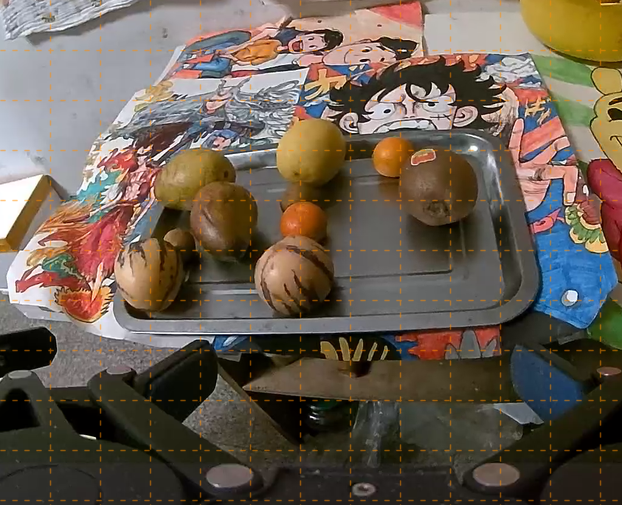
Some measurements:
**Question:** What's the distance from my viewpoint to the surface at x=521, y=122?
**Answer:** 365 millimeters

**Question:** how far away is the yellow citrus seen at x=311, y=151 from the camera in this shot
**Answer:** 352 millimeters

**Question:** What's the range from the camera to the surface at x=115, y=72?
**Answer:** 768 millimeters

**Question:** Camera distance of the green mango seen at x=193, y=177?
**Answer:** 361 millimeters

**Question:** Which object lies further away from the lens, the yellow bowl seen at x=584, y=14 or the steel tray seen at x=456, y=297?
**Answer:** the yellow bowl

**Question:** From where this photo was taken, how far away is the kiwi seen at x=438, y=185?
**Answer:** 288 millimeters

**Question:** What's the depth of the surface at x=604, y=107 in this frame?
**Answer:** 369 millimeters

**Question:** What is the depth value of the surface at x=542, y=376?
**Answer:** 101 millimeters

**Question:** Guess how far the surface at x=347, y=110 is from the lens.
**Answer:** 452 millimeters

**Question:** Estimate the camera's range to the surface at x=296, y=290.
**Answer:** 272 millimeters

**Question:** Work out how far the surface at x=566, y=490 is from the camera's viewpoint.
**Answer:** 47 millimeters

